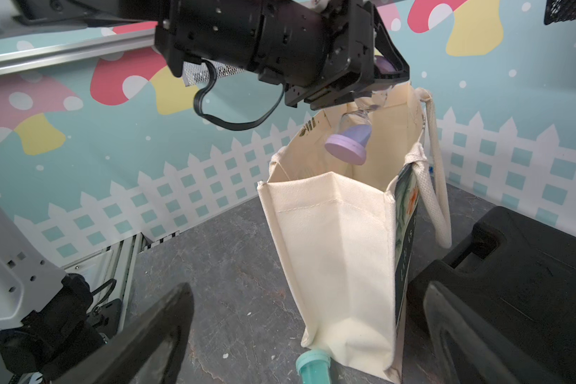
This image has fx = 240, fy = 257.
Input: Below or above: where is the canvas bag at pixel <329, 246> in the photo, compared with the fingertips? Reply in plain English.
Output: In the photo, the canvas bag at pixel <329, 246> is above the fingertips.
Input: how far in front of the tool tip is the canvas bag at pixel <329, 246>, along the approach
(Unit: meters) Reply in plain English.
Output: The remaining forward travel before the fingers are even with the canvas bag at pixel <329, 246> is 0.120m.
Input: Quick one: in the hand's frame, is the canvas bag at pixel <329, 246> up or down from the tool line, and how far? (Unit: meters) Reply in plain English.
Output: In the end effector's frame, the vertical correction needed to align with the canvas bag at pixel <329, 246> is 0.088m down.
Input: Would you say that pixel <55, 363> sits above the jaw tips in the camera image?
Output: No.
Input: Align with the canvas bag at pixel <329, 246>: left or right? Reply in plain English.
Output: The canvas bag at pixel <329, 246> is positioned to the gripper's right.
